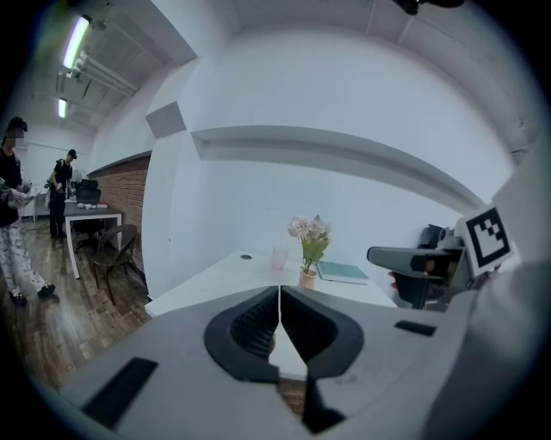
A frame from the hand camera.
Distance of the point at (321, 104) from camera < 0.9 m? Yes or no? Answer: Yes
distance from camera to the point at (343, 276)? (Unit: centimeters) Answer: 56.4
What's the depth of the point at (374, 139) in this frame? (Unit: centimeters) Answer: 51.1
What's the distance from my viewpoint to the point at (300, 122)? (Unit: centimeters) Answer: 57.0
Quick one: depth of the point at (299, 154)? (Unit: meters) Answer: 0.732
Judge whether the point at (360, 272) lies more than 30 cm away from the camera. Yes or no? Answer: Yes
